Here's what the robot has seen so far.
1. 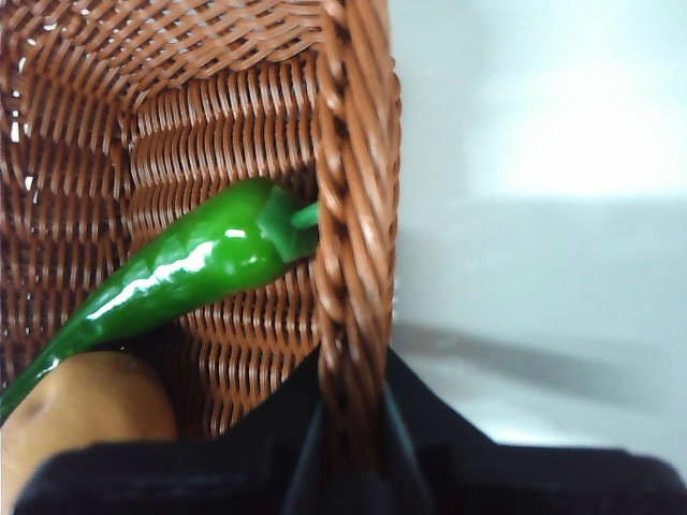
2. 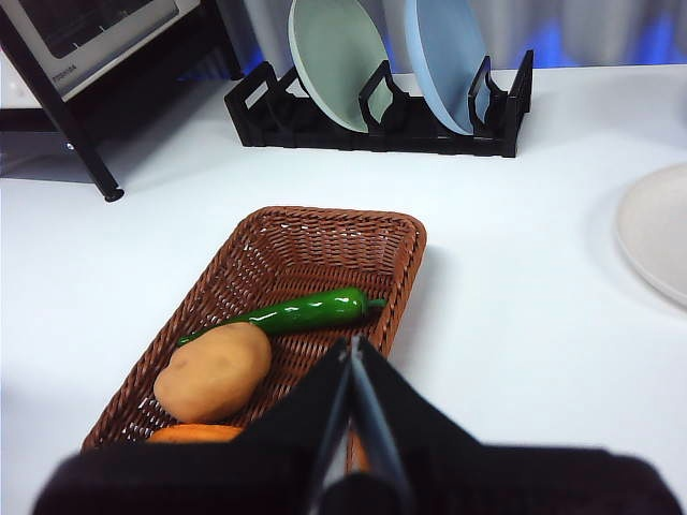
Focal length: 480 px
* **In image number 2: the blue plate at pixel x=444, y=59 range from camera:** 590 millimetres.
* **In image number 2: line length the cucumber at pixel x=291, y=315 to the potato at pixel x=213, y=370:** 85 millimetres.
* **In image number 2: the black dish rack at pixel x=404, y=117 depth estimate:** 669 millimetres.
